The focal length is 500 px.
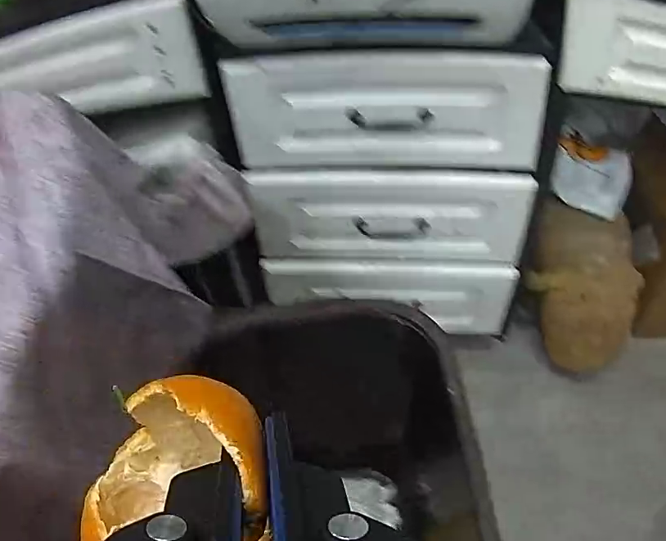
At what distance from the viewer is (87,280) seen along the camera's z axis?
229 mm

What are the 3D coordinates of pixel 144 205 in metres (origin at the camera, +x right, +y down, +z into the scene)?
(-0.137, -0.050, 0.350)

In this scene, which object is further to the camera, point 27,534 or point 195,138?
point 195,138

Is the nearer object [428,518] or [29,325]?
[29,325]

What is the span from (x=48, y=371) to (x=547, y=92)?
643mm

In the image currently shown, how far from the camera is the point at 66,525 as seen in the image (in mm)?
187

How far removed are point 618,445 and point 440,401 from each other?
0.684 m

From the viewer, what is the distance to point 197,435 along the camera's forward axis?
10.6 centimetres

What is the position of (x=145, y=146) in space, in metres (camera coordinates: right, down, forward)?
(-0.281, -0.193, 0.716)

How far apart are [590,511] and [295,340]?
0.684 m

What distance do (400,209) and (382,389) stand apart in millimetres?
364

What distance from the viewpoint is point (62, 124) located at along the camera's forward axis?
31.7cm

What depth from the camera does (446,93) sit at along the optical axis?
61.7 cm

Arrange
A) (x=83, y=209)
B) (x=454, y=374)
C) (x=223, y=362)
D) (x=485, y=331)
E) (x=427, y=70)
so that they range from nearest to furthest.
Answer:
(x=83, y=209), (x=454, y=374), (x=223, y=362), (x=427, y=70), (x=485, y=331)

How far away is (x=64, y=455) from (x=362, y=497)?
378mm

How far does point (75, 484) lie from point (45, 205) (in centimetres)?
15.2

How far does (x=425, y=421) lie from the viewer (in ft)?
1.298

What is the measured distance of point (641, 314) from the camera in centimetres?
91.2

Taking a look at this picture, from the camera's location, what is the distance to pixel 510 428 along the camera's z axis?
84.9 cm

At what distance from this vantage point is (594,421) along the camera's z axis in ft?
2.751

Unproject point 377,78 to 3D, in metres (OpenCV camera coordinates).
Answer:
(0.062, -0.244, 0.608)

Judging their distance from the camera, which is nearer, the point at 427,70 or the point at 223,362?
the point at 223,362

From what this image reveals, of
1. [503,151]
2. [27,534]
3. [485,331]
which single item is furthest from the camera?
[485,331]
